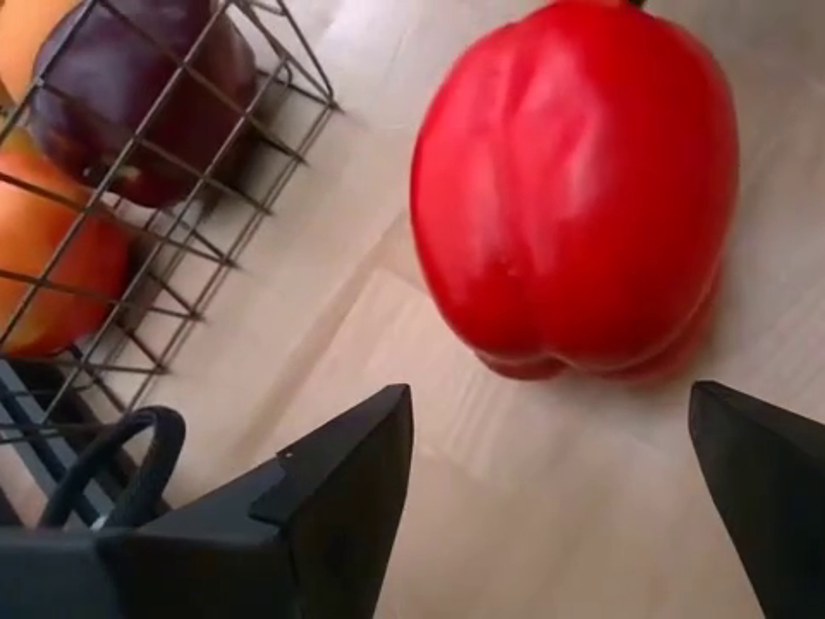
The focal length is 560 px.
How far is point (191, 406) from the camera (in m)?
0.218
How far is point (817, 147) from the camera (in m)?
0.158
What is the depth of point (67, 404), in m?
0.231
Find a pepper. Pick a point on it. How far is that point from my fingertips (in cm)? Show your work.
Where the fingertips would meet: pixel (547, 412), depth ≈ 11.0 cm
Pepper: pixel (578, 181), depth ≈ 10.3 cm
Forward = object depth − fingertip depth = 10.3 − 11.0 = -0.7 cm
Right of the fingertips ≈ 0.5 cm
Down from the fingertips ≈ -4.4 cm
Distance = √(forward² + right² + down²) = √((-0.7)² + 0.5² + (-4.4)²) = 4.5 cm
